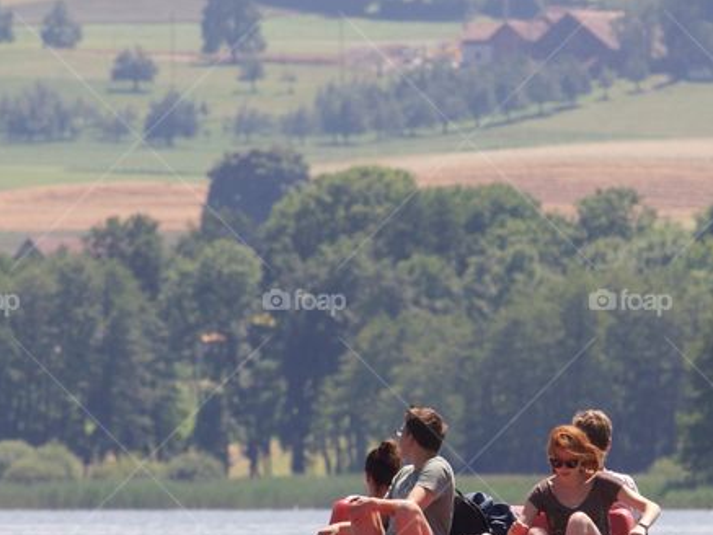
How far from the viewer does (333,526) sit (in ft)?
99.5

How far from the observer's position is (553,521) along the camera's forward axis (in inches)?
1180

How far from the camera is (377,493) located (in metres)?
30.6

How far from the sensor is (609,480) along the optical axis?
3008 centimetres

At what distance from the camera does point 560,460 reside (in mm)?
29638
